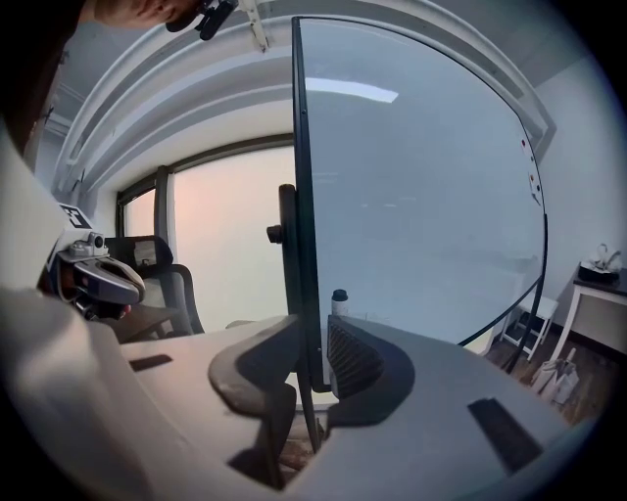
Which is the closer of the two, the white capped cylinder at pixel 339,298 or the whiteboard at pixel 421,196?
The white capped cylinder is nearer the lens.
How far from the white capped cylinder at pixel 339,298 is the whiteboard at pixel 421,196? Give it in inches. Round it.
7 in or so.
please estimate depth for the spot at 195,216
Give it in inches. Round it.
Roughly 37 in from the viewpoint.
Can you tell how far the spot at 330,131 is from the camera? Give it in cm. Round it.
Roughly 17 cm.
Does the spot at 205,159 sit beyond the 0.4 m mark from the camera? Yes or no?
yes
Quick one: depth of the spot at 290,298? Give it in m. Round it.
Approximately 0.18 m.
